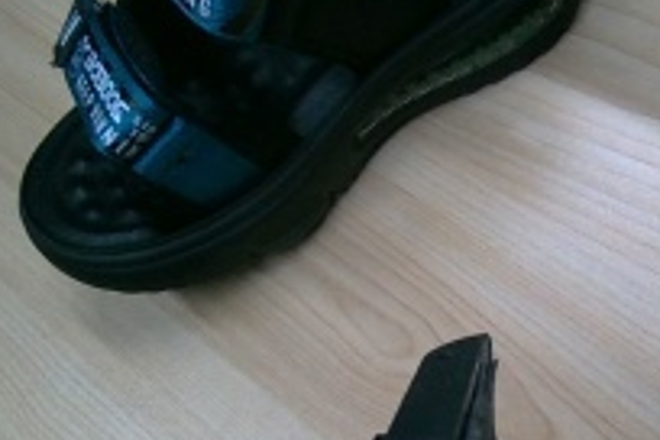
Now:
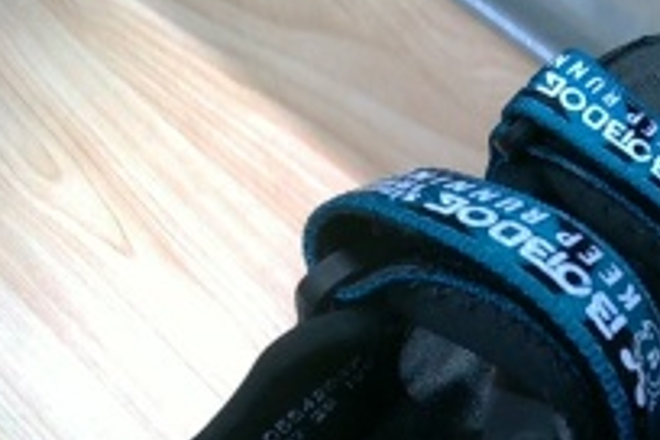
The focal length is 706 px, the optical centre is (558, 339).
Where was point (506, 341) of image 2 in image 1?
moved
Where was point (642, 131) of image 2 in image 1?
out of view
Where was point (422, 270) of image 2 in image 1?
moved
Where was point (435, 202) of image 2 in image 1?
moved
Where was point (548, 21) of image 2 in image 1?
out of view
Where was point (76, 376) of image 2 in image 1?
out of view
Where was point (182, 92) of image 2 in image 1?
out of view
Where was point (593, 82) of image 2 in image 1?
out of view
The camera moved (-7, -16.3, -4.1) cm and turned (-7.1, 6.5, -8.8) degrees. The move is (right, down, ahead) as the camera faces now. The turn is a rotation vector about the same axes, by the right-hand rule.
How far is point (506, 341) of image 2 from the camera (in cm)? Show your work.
Same point in image 1: it moved, so can't triangulate
Depth: about 9.0 cm
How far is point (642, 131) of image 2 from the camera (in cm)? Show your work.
Same point in image 1: out of view, so can't triangulate
Depth: about 11.9 cm
